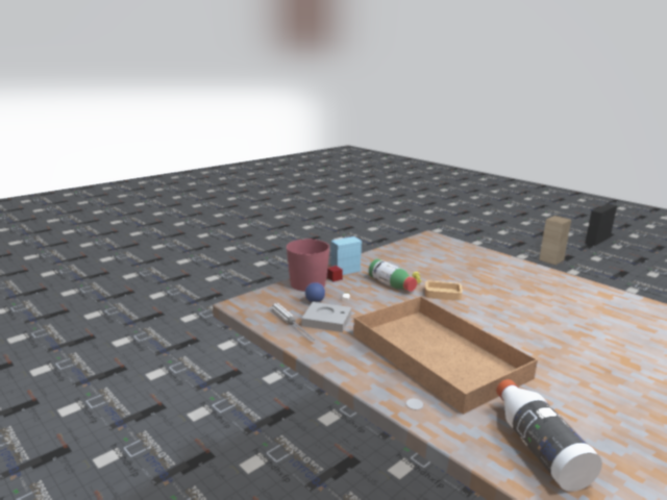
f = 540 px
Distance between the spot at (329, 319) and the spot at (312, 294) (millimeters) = 95
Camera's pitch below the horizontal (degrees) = 21
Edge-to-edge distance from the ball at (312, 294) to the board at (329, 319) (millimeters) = 14
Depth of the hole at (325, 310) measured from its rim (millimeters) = 6
